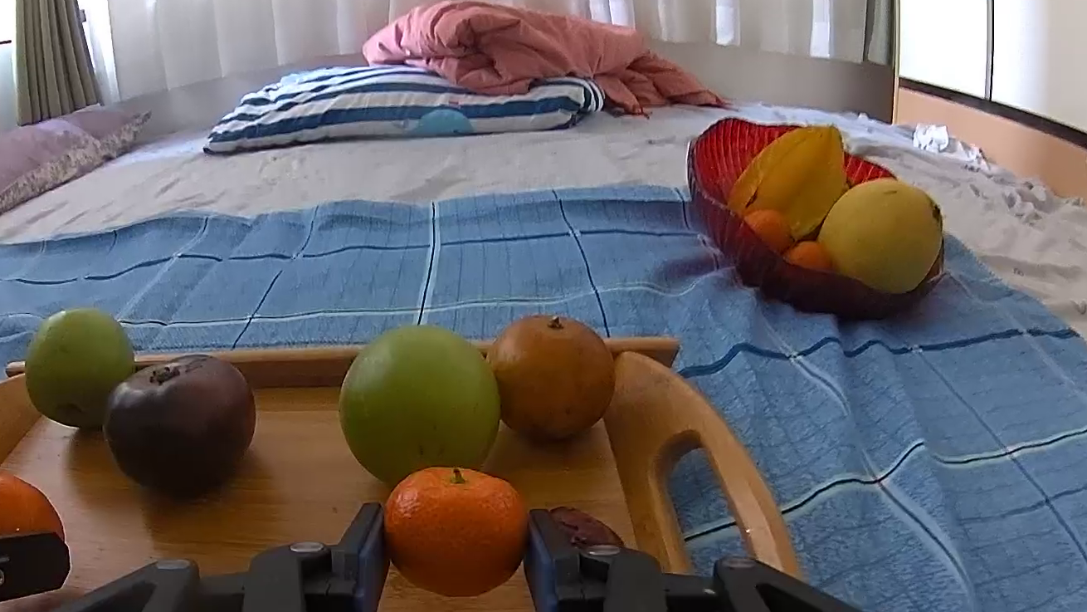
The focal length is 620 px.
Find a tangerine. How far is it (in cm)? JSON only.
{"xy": [456, 529], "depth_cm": 12.7}
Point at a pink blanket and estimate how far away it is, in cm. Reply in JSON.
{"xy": [480, 46], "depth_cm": 95.5}
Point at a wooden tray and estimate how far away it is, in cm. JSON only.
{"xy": [299, 484], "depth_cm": 23.7}
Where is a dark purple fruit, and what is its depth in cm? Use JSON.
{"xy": [180, 423], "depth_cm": 21.4}
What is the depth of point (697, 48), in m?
1.366
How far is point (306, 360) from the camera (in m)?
0.295
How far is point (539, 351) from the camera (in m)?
0.236
